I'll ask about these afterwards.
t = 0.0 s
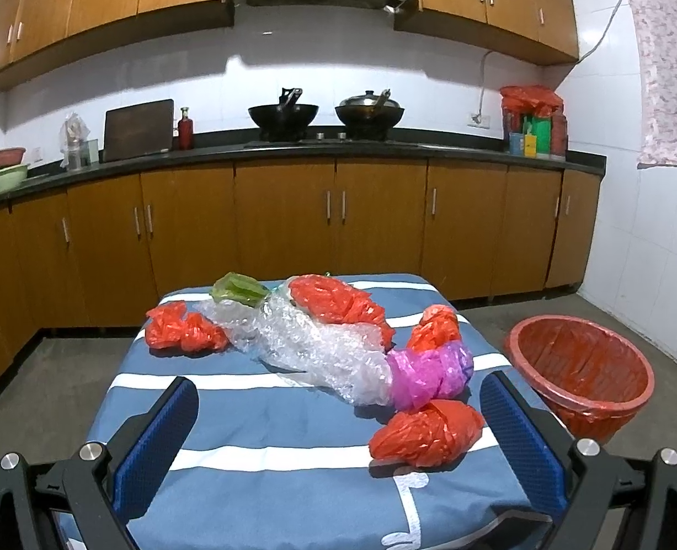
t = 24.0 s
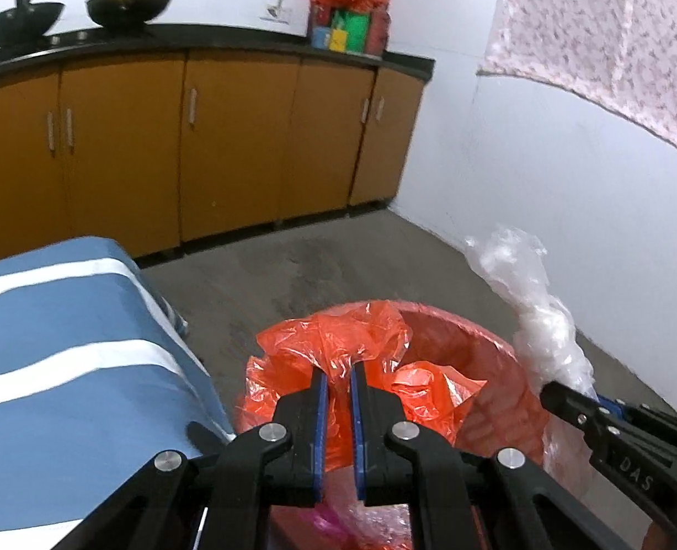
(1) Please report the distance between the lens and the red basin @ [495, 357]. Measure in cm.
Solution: approx. 32 centimetres
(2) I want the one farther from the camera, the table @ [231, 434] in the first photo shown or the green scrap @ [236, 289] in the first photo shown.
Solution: the green scrap
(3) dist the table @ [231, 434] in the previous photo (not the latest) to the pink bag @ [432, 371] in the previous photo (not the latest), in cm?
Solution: approx. 22 centimetres
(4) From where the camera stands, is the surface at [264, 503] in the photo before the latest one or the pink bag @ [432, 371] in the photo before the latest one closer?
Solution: the surface at [264, 503] in the photo before the latest one
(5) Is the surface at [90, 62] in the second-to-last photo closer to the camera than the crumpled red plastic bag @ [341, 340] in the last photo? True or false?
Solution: false
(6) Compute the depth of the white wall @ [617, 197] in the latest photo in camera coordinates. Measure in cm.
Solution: approx. 97 centimetres
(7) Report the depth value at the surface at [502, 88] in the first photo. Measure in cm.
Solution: approx. 171 centimetres
